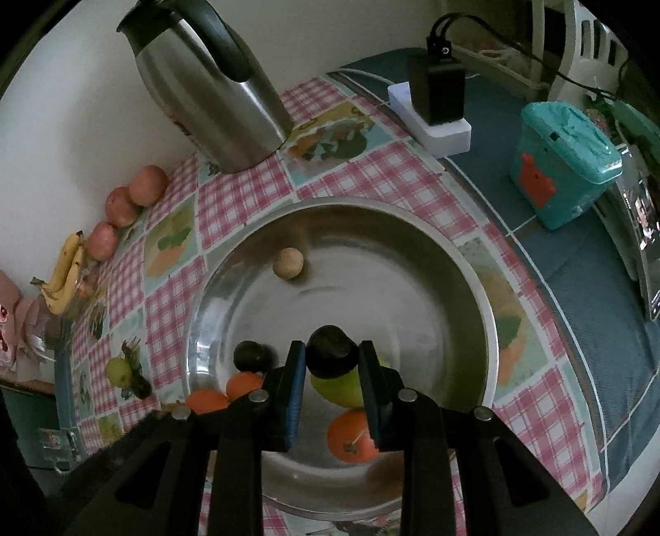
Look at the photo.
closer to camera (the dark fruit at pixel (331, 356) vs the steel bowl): the dark fruit
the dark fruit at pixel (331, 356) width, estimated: 2.5 cm
